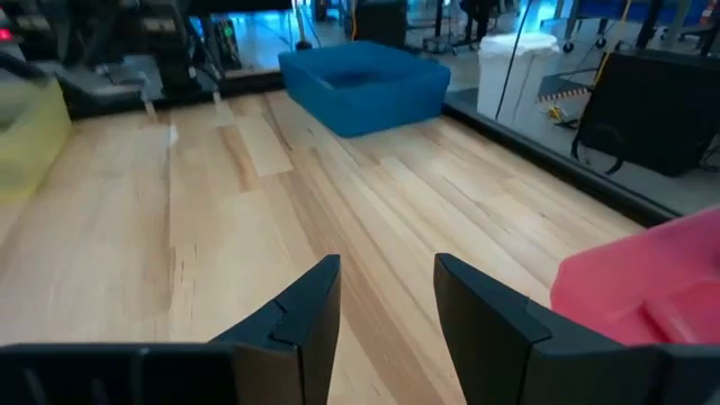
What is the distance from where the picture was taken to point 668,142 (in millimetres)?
1913

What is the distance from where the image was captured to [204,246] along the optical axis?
31.2 centimetres

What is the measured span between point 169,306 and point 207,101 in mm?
470

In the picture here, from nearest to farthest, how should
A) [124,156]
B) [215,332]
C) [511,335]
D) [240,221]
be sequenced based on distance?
[511,335] → [215,332] → [240,221] → [124,156]

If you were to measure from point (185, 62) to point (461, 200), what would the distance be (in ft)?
1.65

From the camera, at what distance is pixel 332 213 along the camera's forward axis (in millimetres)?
349

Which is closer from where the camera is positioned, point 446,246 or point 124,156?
point 446,246

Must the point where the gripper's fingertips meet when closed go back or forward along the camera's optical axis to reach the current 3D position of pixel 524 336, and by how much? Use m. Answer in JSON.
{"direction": "back", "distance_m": 0.048}

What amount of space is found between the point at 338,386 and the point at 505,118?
7.785ft

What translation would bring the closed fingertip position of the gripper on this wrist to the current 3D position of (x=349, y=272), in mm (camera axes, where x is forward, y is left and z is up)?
(173, 17, -34)

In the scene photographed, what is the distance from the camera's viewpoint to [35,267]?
296mm

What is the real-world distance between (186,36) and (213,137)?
12.9 centimetres

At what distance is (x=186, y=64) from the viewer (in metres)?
0.60

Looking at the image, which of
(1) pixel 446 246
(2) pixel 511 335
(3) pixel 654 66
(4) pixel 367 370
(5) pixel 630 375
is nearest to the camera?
(5) pixel 630 375

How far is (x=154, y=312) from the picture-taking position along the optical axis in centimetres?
25.4

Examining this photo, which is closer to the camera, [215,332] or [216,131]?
[215,332]

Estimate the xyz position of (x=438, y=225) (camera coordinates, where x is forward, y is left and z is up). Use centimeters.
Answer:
(32.9, -7.3, -1.9)

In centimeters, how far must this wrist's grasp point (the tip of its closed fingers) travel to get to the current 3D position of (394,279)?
17.2

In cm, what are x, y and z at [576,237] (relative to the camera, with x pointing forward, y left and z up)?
(31.2, -18.8, -2.9)

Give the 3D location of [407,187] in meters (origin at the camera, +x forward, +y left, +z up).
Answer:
(0.386, -0.053, 0.018)

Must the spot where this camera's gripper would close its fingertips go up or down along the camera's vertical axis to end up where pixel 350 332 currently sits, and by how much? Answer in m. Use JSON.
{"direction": "down", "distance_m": 0.065}

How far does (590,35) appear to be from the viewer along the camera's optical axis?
447.0 centimetres

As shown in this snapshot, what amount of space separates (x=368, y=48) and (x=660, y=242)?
595 mm

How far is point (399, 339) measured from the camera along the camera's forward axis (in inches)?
9.15

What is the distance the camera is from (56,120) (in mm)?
494

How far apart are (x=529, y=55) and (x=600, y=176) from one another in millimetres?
1979
